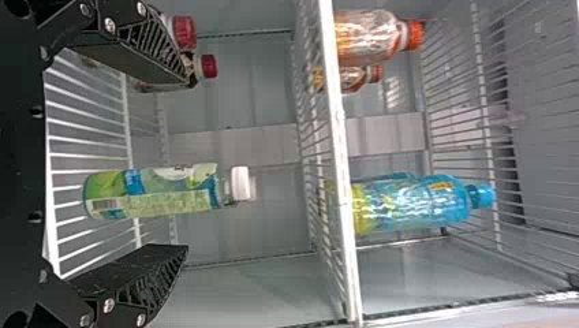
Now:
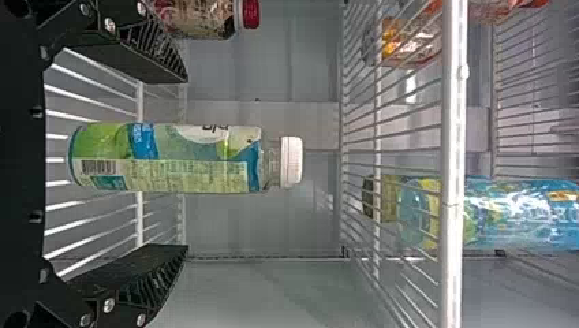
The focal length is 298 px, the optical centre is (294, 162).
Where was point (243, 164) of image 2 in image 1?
[205, 191]
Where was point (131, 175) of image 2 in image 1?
[128, 207]
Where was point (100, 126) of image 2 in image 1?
[102, 175]
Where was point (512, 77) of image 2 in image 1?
[440, 84]
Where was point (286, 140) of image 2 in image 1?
[234, 169]
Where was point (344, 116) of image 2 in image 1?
[301, 134]
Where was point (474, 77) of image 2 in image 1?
[410, 87]
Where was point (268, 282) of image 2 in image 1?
[248, 277]
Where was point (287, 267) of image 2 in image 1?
[265, 264]
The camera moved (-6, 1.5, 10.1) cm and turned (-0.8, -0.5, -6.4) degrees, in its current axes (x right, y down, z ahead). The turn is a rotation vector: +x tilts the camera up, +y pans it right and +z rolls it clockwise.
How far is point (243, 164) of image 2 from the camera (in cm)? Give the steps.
Match in image 1: (205, 191)
Lens distortion: small
With the camera's turn undone = (205, 191) rotated by (0.8, 0.5, 6.4) degrees = (205, 177)
Disparity in x = 205 - 243 = -38 px
Pixels from centre = 205 - 294 = -89 px
Depth = (focal length × move right - pixels from centre × move ahead) / disparity = (298 × (-6) - (-89) × 10.1) / (-38) = (-1788 - (-898.9)) / (-38) = -889.1 / (-38) = 23.4 cm
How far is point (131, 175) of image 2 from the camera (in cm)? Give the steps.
Match in image 1: (128, 207)
Lens distortion: small
With the camera's turn undone = (128, 207) rotated by (0.8, 0.5, 6.4) degrees = (128, 184)
Disparity in y = 184 - 175 = 9 px, too small to triangulate
Depth by eye ≈ 23.1 cm
